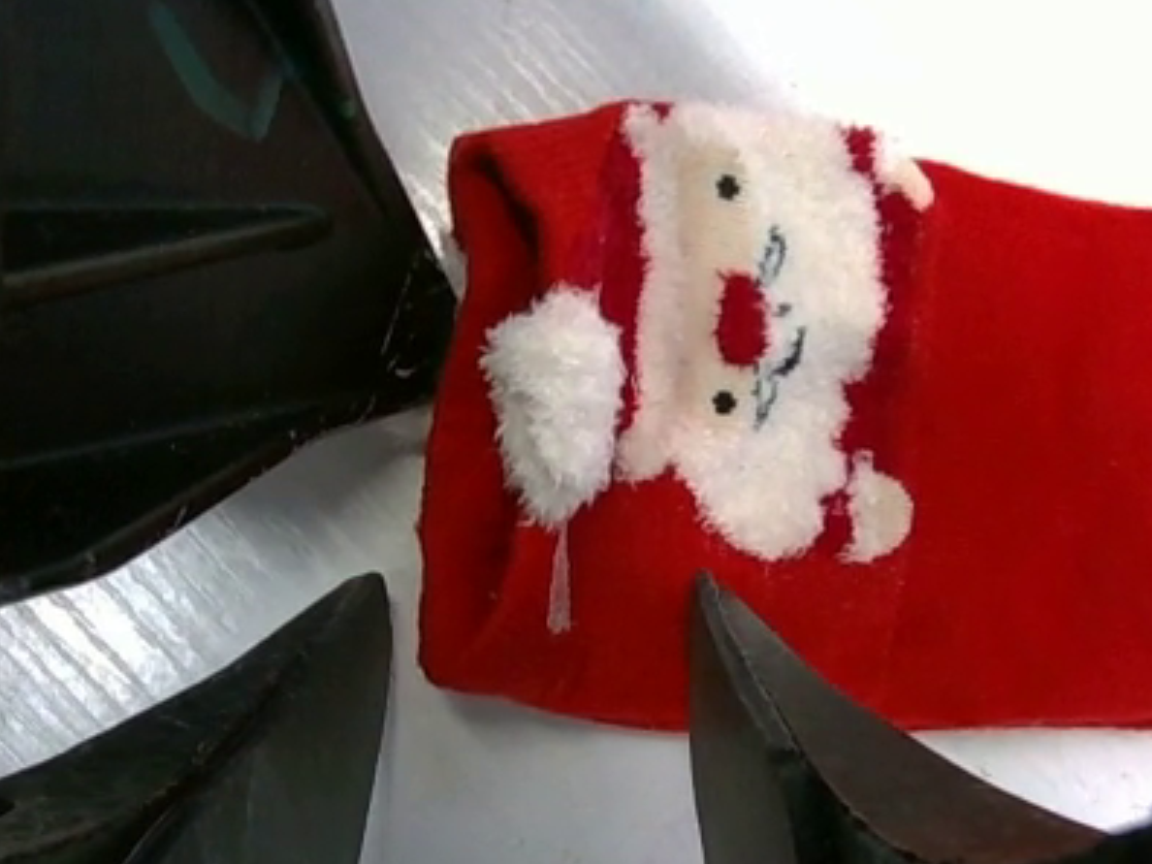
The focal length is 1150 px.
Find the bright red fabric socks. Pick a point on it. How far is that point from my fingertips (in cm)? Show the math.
Where the fingertips would meet: at (532, 610), depth ≈ 14.9 cm
Bright red fabric socks: at (1133, 446), depth ≈ 15.7 cm
Forward = object depth - fingertip depth = 15.7 - 14.9 = 0.8 cm
Right of the fingertips ≈ 8.3 cm
Down from the fingertips ≈ -2.1 cm
Total distance = √(forward² + right² + down²) = √(0.8² + 8.3² + (-2.1)²) = 8.6 cm
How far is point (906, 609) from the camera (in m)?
0.153
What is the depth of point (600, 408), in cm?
13.1
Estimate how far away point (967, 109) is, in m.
0.170
